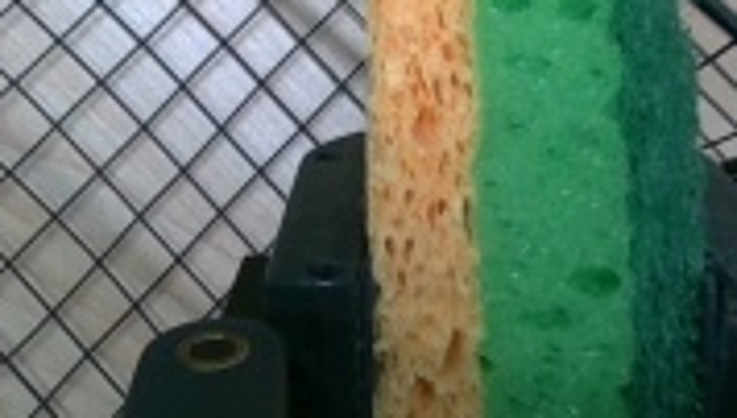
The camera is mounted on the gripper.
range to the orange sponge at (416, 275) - 74 mm
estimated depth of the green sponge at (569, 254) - 72 mm
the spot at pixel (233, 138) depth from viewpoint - 193 mm
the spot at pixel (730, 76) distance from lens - 198 mm
